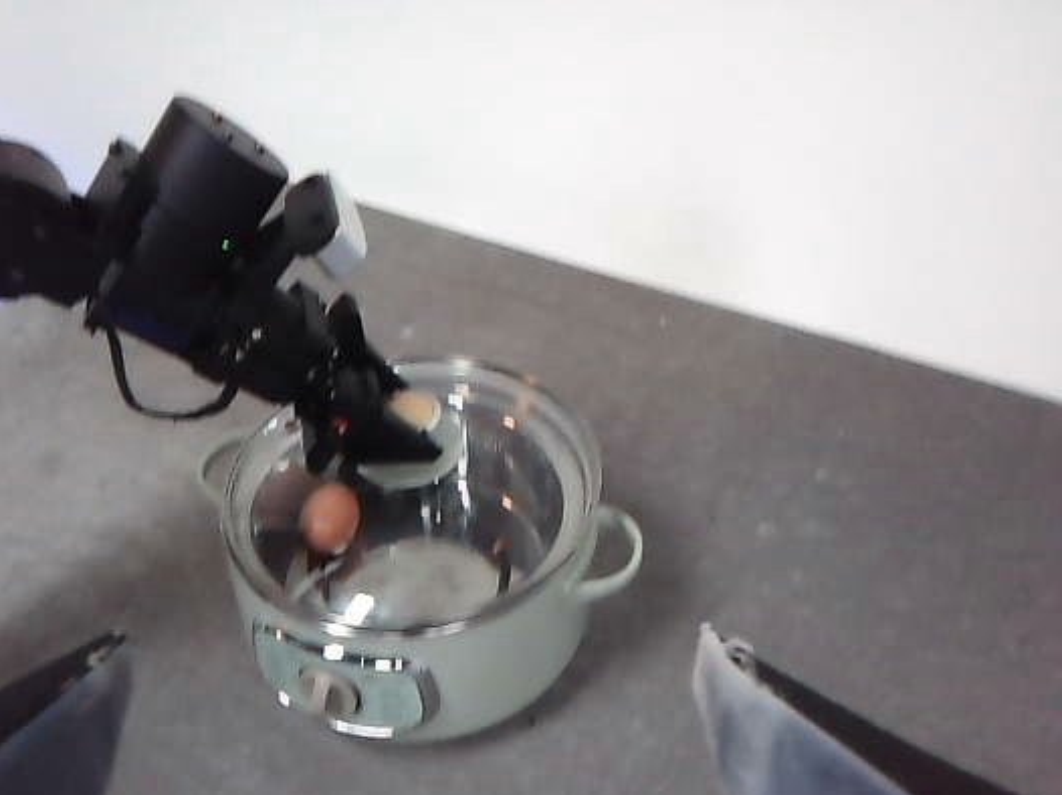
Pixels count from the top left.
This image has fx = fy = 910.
Tell me if the brown egg near (332, 513) would slide into a 0.062 m opening without touching the sides.
Answer: Yes
